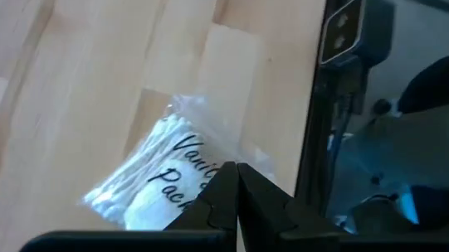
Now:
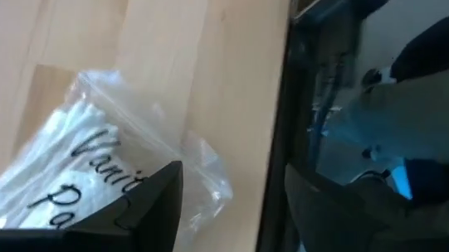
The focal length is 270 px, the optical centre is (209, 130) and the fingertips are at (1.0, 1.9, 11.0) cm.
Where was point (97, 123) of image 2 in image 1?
[187, 129]
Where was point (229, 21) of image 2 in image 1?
[273, 63]
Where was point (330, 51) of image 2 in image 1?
[346, 89]
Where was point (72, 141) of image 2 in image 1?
[170, 141]
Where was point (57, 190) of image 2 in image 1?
[165, 171]
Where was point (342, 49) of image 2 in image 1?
[354, 88]
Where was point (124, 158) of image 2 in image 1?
[206, 154]
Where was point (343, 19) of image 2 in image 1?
[355, 69]
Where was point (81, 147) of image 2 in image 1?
[178, 145]
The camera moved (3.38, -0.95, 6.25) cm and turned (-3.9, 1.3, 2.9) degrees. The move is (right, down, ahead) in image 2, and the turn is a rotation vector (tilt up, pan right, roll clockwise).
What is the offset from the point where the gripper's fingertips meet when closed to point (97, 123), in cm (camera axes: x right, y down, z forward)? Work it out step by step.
Match in image 1: (187, 129)
Lens distortion: small
Without the rotation = (187, 129) rotated by (3.9, -1.3, -2.9) degrees = (180, 112)
Disparity in x = 180 - 97 = 83 px
Pixels from centre = 180 - 209 = -29 px
Depth = (focal length × move right - pixels from centre × move ahead) / disparity = (270 × 3.38 - (-29) × 6.25) / 83 = (912.6 - (-181.25)) / 83 = 1093.85 / 83 = 13.2 cm
Right of the camera = (x - centre x) × depth / focal length = (97 - 209) × 13.2 / 270 = -5.5 cm
Down from the camera = (y - centre y) × depth / focal length = (123 - 130) × 13.2 / 270 = -0.3 cm
Offset = (right, down, depth) - fingertips = (-5.5, -0.3, 13.2) - (1.0, 1.9, 11.0) = (-6.5, -2.2, 2.2) cm
Would the fingertips close on that exact spot? no
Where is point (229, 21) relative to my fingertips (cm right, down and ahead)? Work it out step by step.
Match in image 1: (273, 63)
Lens distortion: small
Without the rotation = (273, 63) rotated by (3.9, -1.3, -2.9) degrees = (264, 40)
Disparity in x = 264 - 229 = 35 px
Pixels from centre = 264 - 209 = 55 px
Depth = (focal length × move right - pixels from centre × move ahead) / disparity = (270 × 3.38 - 55 × 6.25) / 35 = (912.6 - 343.75) / 35 = 568.85 / 35 = 16.3 cm
Right of the camera = (x - centre x) × depth / focal length = (229 - 209) × 16.3 / 270 = 1.2 cm
Down from the camera = (y - centre y) × depth / focal length = (21 - 130) × 16.3 / 270 = -6.6 cm
Offset = (right, down, depth) - fingertips = (1.2, -6.6, 16.3) - (1.0, 1.9, 11.0) = (0.2, -8.5, 5.3) cm
Would the fingertips close on that exact spot? no
